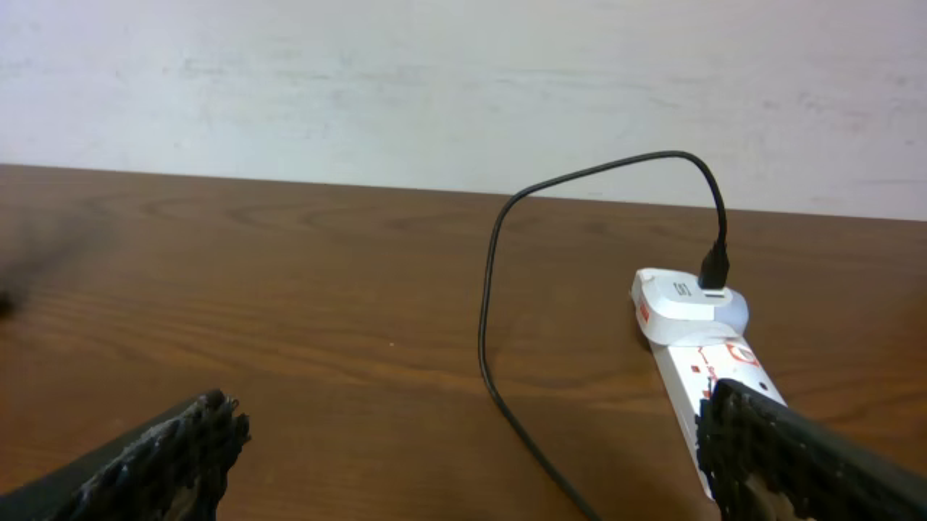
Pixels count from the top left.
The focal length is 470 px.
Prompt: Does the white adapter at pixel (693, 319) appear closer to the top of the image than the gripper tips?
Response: Yes.

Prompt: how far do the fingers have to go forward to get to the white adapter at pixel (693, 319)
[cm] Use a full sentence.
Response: Ignoring sideways offset, the white adapter at pixel (693, 319) is ahead of the fingertips along the gripper's pointing direction by 21.0 centimetres.

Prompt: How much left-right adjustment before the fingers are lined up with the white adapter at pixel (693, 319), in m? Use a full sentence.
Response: To line the gripper up with the white adapter at pixel (693, 319), it needs to move 0.162 metres to the right.

